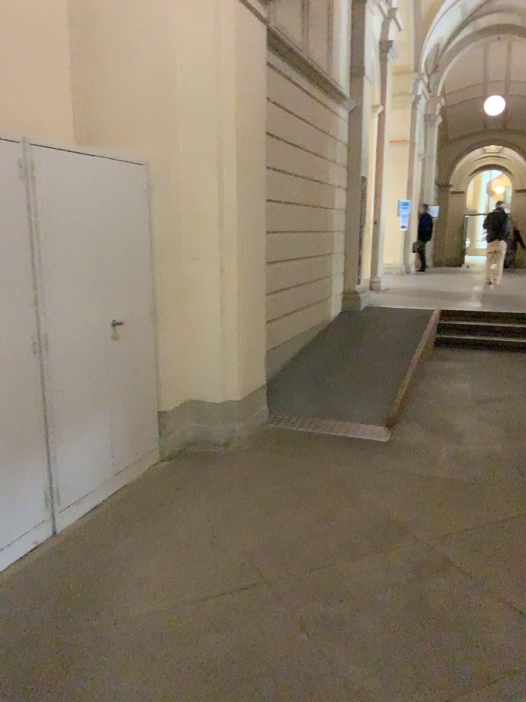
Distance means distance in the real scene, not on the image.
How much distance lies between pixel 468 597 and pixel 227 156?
2816 millimetres

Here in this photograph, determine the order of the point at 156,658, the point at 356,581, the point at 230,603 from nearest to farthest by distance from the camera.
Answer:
1. the point at 156,658
2. the point at 230,603
3. the point at 356,581

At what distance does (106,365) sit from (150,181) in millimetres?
1165

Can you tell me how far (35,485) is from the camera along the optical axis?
276 centimetres

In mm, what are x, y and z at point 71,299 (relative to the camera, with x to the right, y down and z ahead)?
(-961, -249, 2906)

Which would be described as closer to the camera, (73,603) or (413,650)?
(413,650)

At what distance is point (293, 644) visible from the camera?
2145mm

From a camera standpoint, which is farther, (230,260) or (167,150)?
(230,260)

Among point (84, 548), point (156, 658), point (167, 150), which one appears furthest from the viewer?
point (167, 150)

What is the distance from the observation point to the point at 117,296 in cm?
330

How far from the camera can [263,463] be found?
3.81 m

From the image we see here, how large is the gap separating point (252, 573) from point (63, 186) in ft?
6.56

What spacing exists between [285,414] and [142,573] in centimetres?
225

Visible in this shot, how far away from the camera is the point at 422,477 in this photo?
11.8 ft

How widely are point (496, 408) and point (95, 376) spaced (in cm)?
333

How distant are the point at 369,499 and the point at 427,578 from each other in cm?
78

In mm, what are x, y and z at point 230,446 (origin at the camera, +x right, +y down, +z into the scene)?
(-235, 677, 4031)

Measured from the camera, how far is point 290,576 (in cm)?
257

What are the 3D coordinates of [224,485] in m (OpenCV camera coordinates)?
(-0.24, 0.81, 3.48)

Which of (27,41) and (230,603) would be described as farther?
(27,41)

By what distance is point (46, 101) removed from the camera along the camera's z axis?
3.38 meters

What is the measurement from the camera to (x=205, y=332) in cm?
395

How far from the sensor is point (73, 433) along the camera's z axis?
9.84 ft
